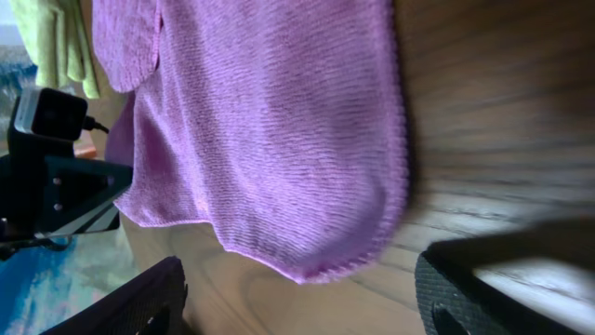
The purple cloth seen at 257,134, relative to the gripper: left side or right side?
(a) left
(b) right
(a) left

After a 3 cm push forward along its pointing axis, is the end effector still shy of the purple cloth seen at 257,134?
(a) Yes
(b) No
(a) Yes

